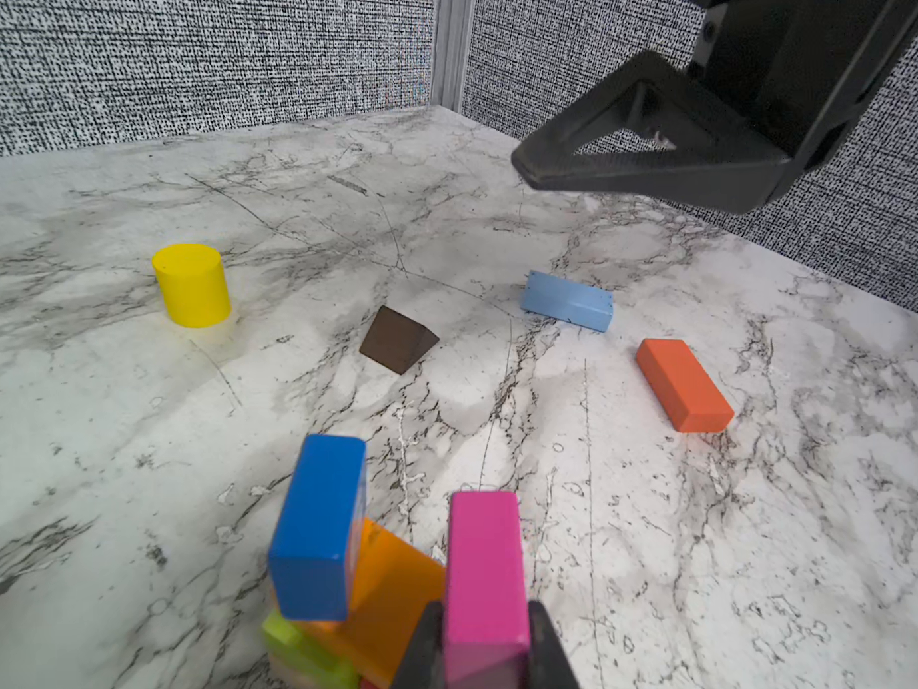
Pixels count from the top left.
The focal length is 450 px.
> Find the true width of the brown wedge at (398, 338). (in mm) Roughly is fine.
33
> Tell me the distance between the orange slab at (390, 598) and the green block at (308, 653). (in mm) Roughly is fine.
26
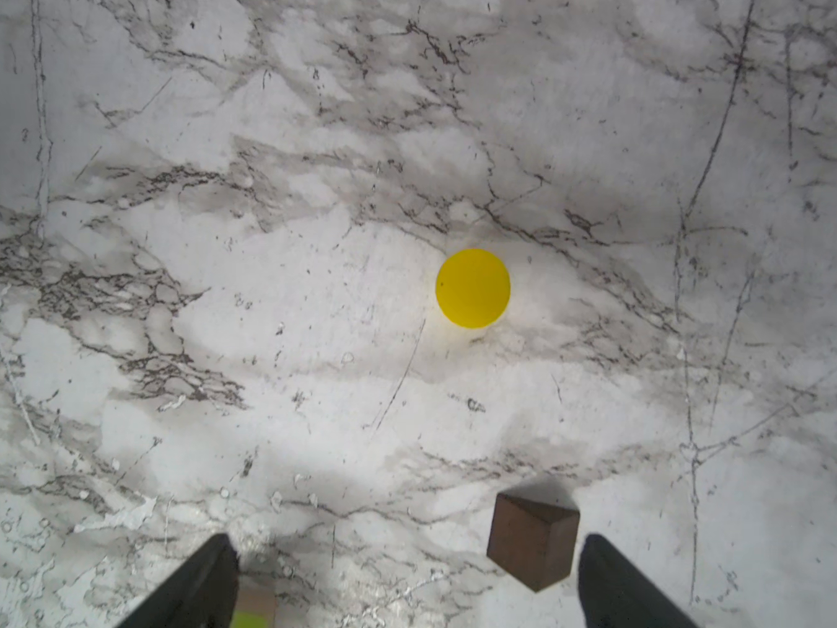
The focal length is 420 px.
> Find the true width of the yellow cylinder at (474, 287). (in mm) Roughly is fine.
30
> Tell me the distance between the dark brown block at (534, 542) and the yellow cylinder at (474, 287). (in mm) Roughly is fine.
106
